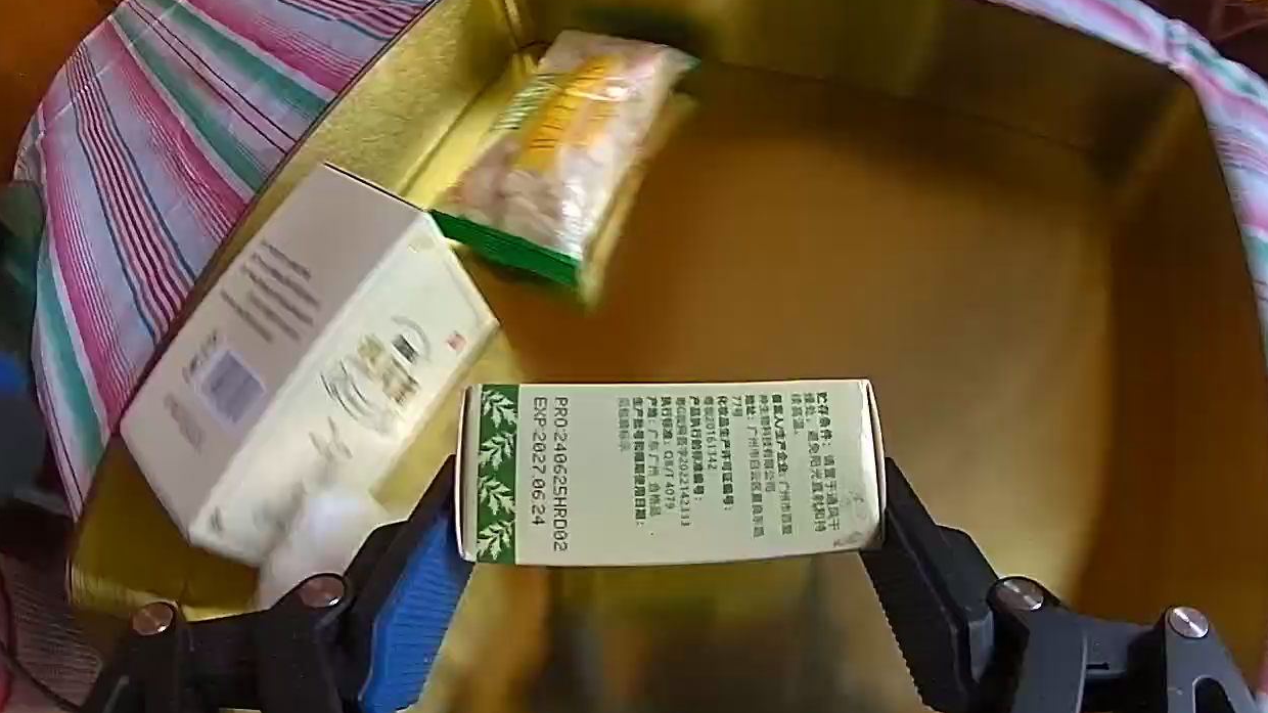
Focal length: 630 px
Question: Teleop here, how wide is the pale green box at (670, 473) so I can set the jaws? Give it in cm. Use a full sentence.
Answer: Edge to edge, the pale green box at (670, 473) spans 2.9 cm.

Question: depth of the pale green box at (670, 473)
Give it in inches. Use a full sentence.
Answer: From the viewpoint of this photo, the pale green box at (670, 473) is 3.8 in away.

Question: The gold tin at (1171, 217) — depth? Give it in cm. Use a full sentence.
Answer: The distance from the camera to the gold tin at (1171, 217) is 15.9 cm.

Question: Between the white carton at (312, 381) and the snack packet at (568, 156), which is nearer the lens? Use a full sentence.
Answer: Between the snack packet at (568, 156) and the white carton at (312, 381), the lens is nearest to the white carton.

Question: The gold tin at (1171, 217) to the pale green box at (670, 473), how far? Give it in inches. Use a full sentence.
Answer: The distance of the gold tin at (1171, 217) from the pale green box at (670, 473) is about 7.4 in.

